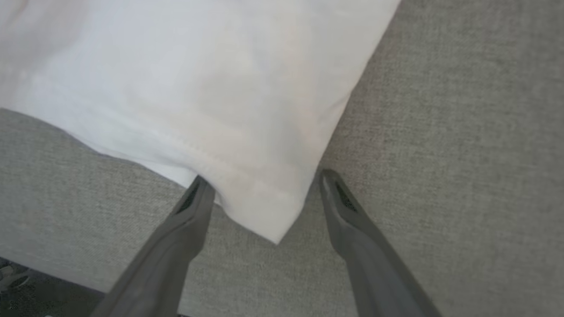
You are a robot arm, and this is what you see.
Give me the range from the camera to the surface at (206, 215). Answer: around 0.087 metres
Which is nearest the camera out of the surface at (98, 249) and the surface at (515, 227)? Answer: the surface at (515, 227)
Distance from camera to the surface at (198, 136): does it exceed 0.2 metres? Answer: no
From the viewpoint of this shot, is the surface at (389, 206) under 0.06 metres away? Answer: no
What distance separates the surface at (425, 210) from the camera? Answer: around 0.091 metres
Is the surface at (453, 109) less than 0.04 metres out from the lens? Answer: no
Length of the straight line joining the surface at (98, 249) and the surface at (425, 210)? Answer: around 0.134 metres
